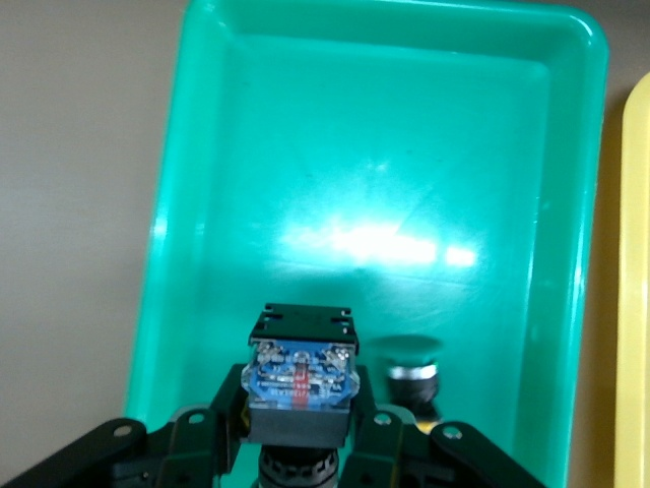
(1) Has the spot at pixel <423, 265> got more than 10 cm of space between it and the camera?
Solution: Yes.
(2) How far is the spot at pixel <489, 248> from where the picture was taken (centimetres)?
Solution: 24.7
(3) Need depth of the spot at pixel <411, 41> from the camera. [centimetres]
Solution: 25.4
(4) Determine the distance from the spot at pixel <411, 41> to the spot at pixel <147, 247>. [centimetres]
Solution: 22.0
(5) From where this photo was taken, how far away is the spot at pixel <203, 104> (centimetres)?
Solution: 25.5
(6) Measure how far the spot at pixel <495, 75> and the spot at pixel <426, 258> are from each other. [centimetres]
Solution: 12.8
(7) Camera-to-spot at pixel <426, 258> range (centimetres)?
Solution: 24.9
